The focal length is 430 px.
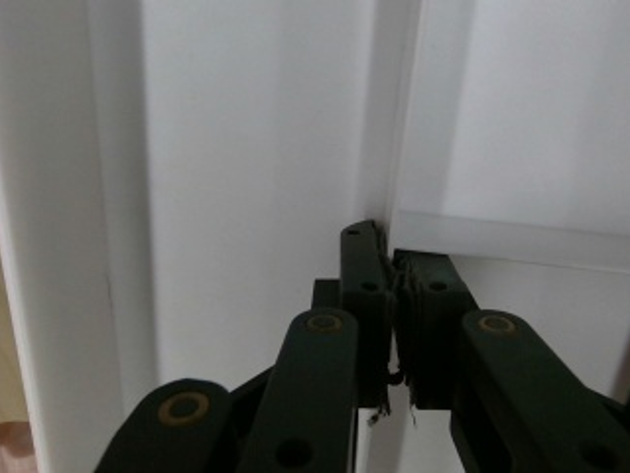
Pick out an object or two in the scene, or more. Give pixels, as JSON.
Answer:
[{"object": "thin white divider wall", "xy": [526, 245]}]

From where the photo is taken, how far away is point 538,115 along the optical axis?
13.9 cm

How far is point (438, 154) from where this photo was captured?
0.493ft

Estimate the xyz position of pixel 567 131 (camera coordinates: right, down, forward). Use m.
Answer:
(0.088, -0.037, 0.141)

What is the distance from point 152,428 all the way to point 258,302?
0.403 ft

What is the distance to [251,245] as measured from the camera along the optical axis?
172 millimetres

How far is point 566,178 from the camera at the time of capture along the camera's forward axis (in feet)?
0.49

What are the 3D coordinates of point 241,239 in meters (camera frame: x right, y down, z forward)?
(-0.029, 0.001, 0.172)

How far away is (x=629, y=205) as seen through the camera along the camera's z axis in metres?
0.15

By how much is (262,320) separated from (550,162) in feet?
0.41

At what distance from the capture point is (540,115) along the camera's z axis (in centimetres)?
13.9

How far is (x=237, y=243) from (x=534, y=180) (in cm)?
11.5

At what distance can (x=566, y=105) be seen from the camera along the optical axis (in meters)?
0.14

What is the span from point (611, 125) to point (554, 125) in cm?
2.0

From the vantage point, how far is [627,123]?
0.455 feet
